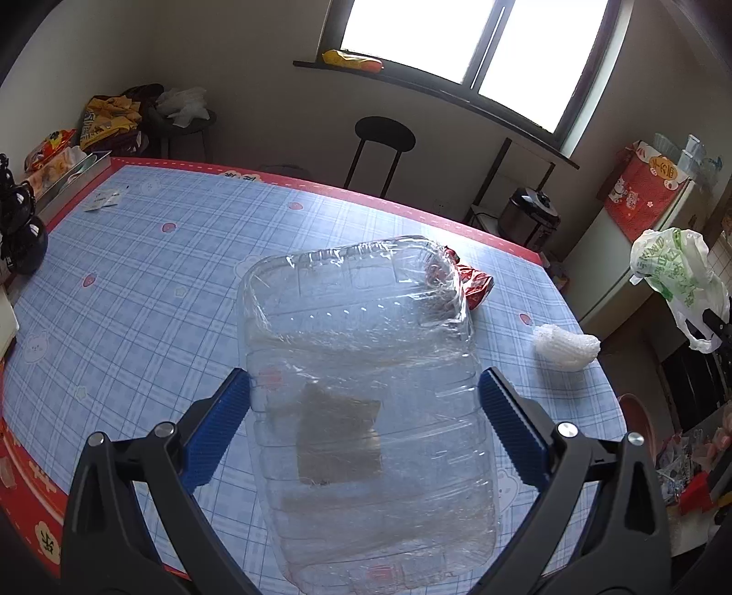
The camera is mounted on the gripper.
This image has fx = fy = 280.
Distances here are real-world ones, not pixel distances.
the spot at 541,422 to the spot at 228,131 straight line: 143.6 centimetres.
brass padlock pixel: Not visible.
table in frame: Yes.
